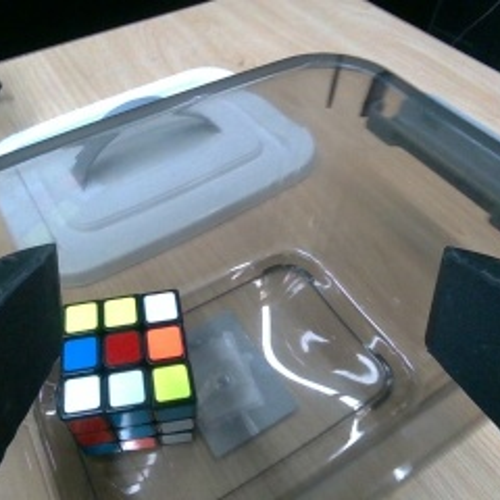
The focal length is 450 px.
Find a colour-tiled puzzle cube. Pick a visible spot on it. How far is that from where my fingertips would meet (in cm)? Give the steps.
Where the fingertips would meet: at (235, 276), depth ≈ 11.2 cm
Colour-tiled puzzle cube: at (128, 401), depth ≈ 18.4 cm
Ahead = object depth - fingertip depth = 18.4 - 11.2 = 7.2 cm
Right of the fingertips ≈ -3.8 cm
Down from the fingertips ≈ 5.5 cm
Distance = √(ahead² + right² + down²) = √(7.2² + (-3.8)² + 5.5²) = 9.8 cm
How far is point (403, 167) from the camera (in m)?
0.225
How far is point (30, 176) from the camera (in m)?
0.186
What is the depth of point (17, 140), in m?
0.386
